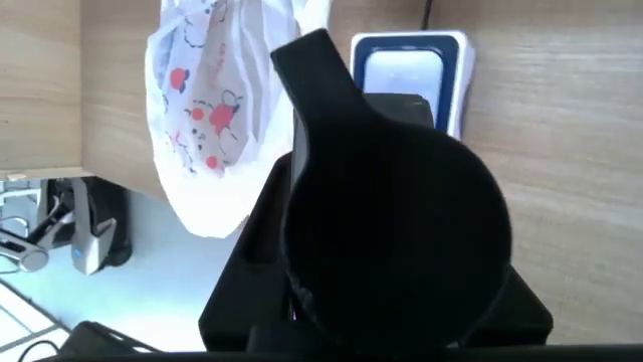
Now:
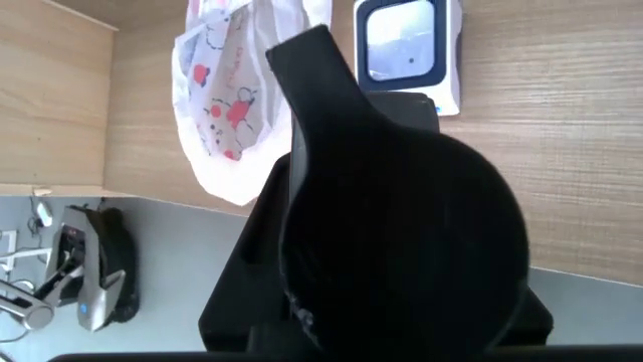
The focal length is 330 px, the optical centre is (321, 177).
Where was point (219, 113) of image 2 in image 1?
[201, 115]
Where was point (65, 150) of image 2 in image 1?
[37, 131]
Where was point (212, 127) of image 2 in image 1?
[194, 131]
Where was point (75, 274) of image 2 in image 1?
[66, 220]
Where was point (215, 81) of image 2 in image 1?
[196, 80]
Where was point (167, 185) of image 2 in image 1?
[148, 180]
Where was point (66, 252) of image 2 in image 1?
[55, 198]
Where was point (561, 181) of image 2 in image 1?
[549, 255]
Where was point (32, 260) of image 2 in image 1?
[22, 199]
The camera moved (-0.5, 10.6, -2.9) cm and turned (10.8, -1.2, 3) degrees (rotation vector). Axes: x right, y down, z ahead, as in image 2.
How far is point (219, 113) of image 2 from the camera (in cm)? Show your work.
In image 1: (201, 115)
Lens distortion: small
With the camera's turn undone = (201, 115) rotated by (-10.8, 1.2, -3) degrees = (209, 184)
Shift in y = 184 - 113 = 71 px
Pixels from centre = 184 - 177 = 7 px
Depth = (focal length · move down - pixels from centre · move ahead) / shift = (330 · 10.6 - 7 · (-2.9)) / 71 = (3498 - (-20.3)) / 71 = 3518.3 / 71 = 49.6 cm
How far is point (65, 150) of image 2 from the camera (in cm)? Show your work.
In image 1: (37, 131)
Lens distortion: small
With the camera's turn undone = (37, 131) rotated by (-10.8, 1.2, -3) degrees = (50, 208)
Shift in y = 208 - 150 = 58 px
Pixels from centre = 208 - 177 = 31 px
Depth = (focal length · move down - pixels from centre · move ahead) / shift = (330 · 10.6 - 31 · (-2.9)) / 58 = (3498 - (-89.9)) / 58 = 3587.9 / 58 = 61.9 cm
